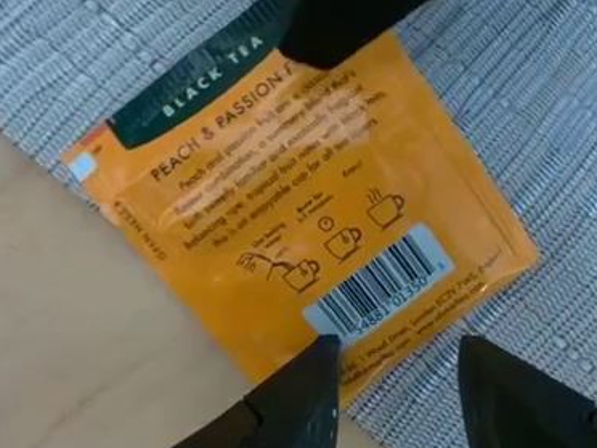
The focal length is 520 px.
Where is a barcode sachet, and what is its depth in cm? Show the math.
Position in the image: (411, 267)
Edges: (321, 333), (439, 245)
Apparent size = √((439 - 321)² + (333 - 245)²) = 147 px
Actual size ≈ 3.1 cm
Distance = focal length · actual size / apparent size = 520 · 3.1 / 147 = 11.0 cm
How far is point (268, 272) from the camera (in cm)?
10.7
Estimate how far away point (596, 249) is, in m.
0.12
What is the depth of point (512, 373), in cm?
8.4
